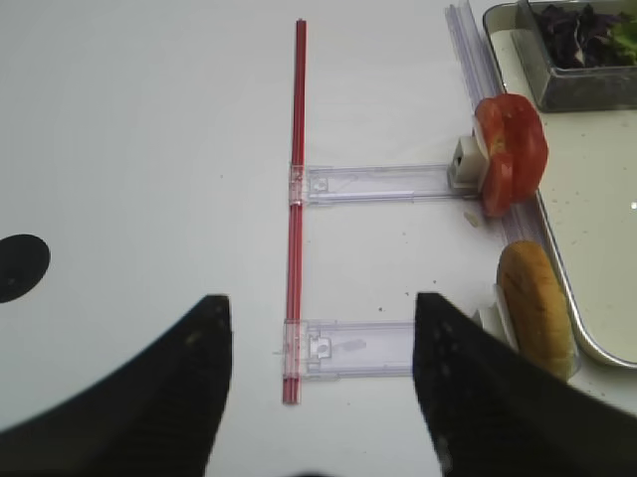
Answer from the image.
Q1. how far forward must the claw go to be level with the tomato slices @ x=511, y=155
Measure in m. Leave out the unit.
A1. 0.231

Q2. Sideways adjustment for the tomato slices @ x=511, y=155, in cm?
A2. right by 13.5

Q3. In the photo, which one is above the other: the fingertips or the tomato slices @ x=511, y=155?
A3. the tomato slices @ x=511, y=155

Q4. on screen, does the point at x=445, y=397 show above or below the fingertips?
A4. below

